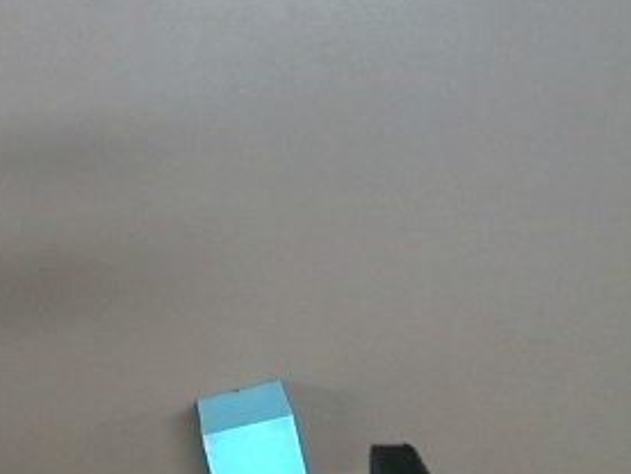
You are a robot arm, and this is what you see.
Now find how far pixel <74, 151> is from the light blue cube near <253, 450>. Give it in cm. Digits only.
23.2
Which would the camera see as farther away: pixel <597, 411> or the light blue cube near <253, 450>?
pixel <597, 411>
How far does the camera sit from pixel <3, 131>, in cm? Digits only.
57.3
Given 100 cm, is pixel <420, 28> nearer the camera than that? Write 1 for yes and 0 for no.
1
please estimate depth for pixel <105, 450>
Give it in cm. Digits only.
64.0
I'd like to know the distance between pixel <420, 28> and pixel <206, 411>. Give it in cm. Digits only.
30.2
